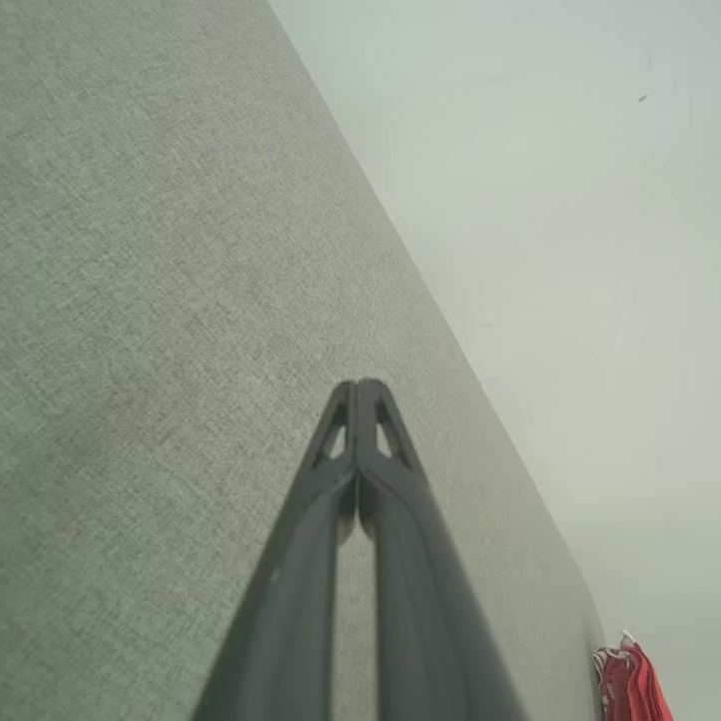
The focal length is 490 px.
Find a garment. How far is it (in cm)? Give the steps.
Location: (632, 680)
Edges: (599, 694), (655, 673)
Span in pixels = sqrt((655 - 599)**2 + (694 - 673)**2) = 60 px
True span ~ 6.6 cm
Distance = focal length * true span / span in pixels = 490 * 6.6 / 60 = 53.9 cm
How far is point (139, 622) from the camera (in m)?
0.147
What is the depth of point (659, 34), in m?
0.474
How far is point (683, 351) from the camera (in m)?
0.647
